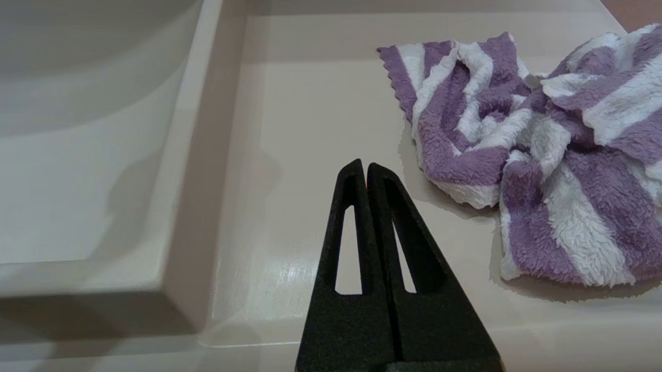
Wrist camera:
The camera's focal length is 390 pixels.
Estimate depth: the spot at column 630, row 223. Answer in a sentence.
The estimated depth of the spot at column 630, row 223 from the camera is 7.2 in.
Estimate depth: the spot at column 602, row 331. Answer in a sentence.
The estimated depth of the spot at column 602, row 331 from the camera is 7.9 in.
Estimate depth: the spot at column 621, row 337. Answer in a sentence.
The estimated depth of the spot at column 621, row 337 from the camera is 7.9 in.
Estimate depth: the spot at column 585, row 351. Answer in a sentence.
The estimated depth of the spot at column 585, row 351 from the camera is 7.8 in.
